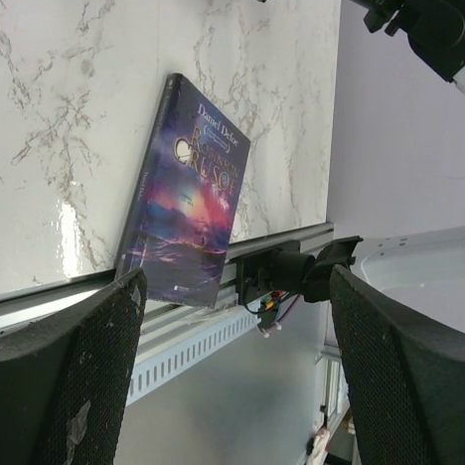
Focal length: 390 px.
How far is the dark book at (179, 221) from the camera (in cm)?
40.1
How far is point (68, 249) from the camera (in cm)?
31.0
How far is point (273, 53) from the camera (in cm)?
56.0
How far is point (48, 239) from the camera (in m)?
0.294
